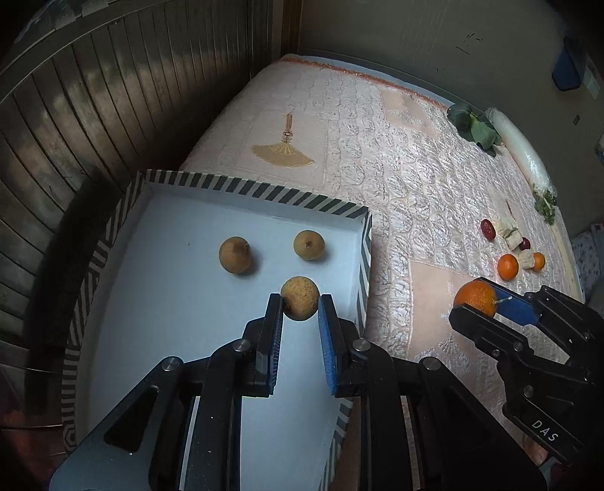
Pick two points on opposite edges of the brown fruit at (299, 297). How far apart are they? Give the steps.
True size ≈ 2.5 cm
Edge pixels: (299, 276), (299, 320)
Apparent size = 320 - 276 = 44 px
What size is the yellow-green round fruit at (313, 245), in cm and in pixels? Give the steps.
True size ≈ 2.4 cm
Edge pixels: (293, 245), (324, 245)
Apparent size = 324 - 293 = 31 px
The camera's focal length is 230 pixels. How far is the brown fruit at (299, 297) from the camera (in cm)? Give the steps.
Depth = focal length * true size / apparent size = 230 * 2.5 / 44 = 13.1 cm
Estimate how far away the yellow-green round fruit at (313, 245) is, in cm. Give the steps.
Depth = focal length * true size / apparent size = 230 * 2.4 / 31 = 17.8 cm
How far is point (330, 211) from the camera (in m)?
0.194
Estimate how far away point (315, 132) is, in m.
0.279
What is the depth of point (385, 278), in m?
0.198
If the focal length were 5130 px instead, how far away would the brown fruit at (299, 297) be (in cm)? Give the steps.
Depth = focal length * true size / apparent size = 5130 * 2.5 / 44 = 291.5 cm
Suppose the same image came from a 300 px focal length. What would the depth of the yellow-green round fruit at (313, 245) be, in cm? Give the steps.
Depth = focal length * true size / apparent size = 300 * 2.4 / 31 = 23.2 cm
